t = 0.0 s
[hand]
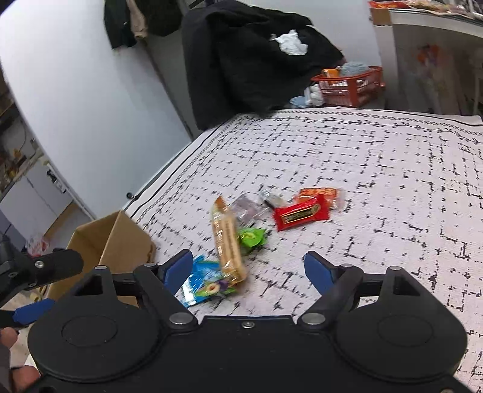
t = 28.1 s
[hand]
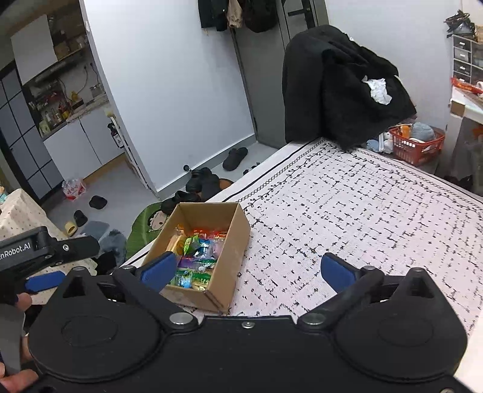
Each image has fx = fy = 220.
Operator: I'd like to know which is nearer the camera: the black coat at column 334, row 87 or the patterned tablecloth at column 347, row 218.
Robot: The patterned tablecloth.
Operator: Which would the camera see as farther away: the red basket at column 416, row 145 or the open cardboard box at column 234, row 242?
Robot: The red basket.
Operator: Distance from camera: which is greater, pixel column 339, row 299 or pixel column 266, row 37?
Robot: Pixel column 266, row 37.
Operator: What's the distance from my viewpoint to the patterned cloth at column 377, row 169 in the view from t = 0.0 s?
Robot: Around 286 mm.
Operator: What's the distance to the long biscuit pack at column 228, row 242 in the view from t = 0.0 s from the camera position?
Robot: Around 240 mm.
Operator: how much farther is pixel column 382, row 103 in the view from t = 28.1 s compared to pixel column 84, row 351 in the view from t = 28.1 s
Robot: Around 569 mm.
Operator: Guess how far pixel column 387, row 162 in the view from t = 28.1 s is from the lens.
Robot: Around 544 mm.
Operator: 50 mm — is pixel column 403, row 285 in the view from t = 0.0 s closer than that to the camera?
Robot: No.
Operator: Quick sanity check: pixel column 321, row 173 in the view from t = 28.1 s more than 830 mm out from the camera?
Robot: No.
